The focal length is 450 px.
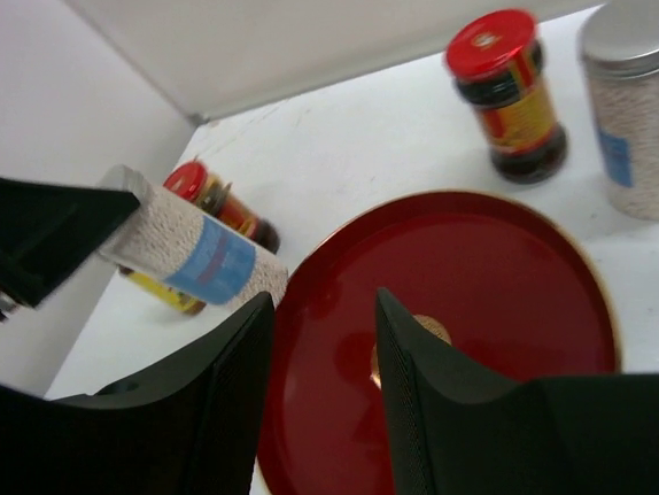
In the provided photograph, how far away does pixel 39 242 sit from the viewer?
22.7 centimetres

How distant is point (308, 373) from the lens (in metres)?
0.417

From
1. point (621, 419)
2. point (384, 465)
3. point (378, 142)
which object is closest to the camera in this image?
point (621, 419)

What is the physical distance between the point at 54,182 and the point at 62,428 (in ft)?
2.712

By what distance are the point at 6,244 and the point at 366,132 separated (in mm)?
427

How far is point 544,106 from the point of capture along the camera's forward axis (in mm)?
334

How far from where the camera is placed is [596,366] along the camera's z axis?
288 mm

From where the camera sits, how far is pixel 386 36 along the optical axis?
0.624 metres

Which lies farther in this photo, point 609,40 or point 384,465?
point 384,465

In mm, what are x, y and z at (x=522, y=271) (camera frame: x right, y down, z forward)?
(152, 19, 351)

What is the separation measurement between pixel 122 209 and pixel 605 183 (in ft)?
1.099

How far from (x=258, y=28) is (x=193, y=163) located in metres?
0.323

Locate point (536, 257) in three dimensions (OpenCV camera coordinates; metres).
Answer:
(0.163, 0.008, 0.350)

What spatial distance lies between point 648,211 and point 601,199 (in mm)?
41

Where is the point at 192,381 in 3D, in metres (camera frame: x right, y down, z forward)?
(-0.023, 0.023, 0.078)

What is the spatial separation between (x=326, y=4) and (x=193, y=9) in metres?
0.223

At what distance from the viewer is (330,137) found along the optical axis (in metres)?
0.606

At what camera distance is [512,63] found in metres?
0.298

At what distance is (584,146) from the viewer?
0.382 m

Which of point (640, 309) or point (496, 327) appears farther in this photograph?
point (496, 327)

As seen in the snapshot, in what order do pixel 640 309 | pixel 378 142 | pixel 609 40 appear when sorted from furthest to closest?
pixel 378 142 > pixel 640 309 > pixel 609 40

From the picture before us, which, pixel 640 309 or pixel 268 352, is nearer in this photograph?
pixel 268 352

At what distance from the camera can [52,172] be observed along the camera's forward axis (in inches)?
29.09
